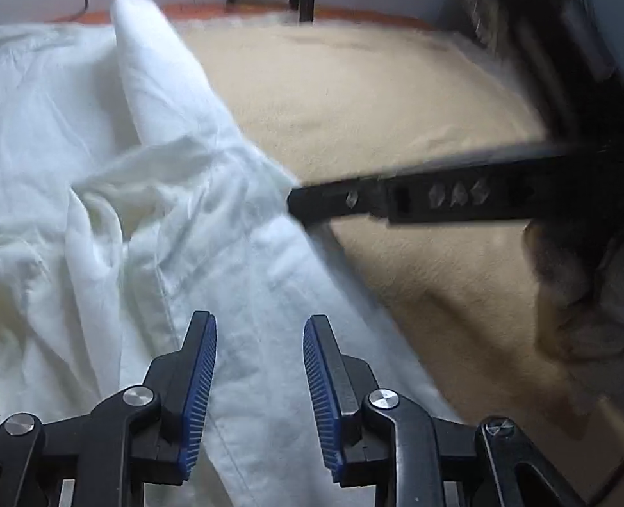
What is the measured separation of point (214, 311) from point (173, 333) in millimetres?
20

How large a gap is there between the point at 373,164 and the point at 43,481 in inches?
9.68

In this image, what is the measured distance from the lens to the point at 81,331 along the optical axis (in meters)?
0.12

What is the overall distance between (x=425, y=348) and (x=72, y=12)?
0.45 meters

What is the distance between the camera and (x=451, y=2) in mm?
679

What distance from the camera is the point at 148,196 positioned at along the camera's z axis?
0.15 meters

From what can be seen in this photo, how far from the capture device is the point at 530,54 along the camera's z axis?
9.7 centimetres

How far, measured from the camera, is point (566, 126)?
3.91 inches

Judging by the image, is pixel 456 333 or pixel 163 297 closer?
pixel 163 297

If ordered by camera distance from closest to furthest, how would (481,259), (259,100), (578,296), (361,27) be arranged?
(578,296) → (481,259) → (259,100) → (361,27)

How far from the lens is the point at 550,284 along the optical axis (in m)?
0.14

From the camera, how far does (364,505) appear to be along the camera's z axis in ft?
0.39

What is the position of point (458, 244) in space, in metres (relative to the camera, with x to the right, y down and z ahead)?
(0.091, -0.004, 0.234)

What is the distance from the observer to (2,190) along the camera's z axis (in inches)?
5.71

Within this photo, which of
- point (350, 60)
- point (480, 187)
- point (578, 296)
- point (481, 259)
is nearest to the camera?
point (480, 187)

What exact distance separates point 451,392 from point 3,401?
0.18m

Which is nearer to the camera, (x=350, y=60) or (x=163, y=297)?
(x=163, y=297)

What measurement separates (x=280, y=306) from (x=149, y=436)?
93 millimetres

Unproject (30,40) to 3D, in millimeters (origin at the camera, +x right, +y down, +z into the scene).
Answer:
(-223, -171, 222)

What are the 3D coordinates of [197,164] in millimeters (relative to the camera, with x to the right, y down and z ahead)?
(-50, -40, 166)

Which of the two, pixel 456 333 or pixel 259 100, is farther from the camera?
pixel 259 100

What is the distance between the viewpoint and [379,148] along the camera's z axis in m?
0.27
